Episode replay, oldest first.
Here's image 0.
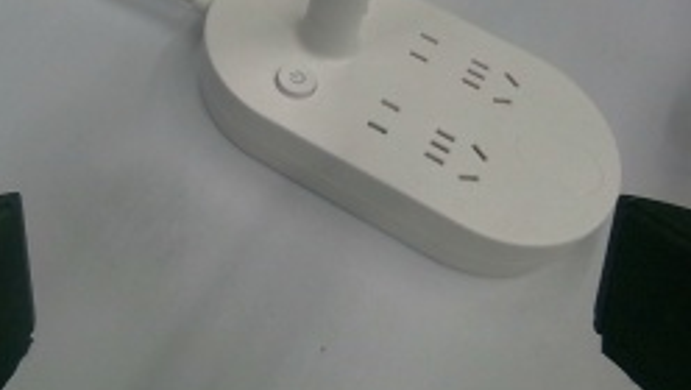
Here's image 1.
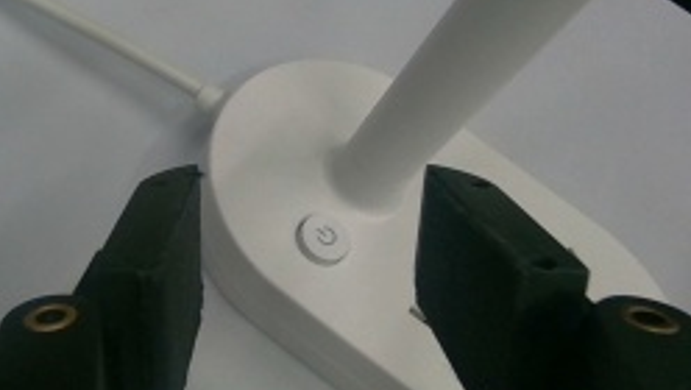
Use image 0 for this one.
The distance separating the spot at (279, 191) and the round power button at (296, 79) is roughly 0.046 metres.
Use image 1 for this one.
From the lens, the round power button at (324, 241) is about 0.179 metres away.
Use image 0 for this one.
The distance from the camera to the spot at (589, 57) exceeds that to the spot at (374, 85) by 0.084 metres.
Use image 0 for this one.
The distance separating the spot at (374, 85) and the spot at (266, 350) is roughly 0.111 metres.
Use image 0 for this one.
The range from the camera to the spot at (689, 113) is 0.326 metres.
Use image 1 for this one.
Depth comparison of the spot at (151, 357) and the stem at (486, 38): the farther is the stem at (486, 38).
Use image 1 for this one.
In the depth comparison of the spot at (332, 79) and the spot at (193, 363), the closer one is the spot at (193, 363).
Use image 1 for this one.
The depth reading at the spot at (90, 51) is 0.215 metres.
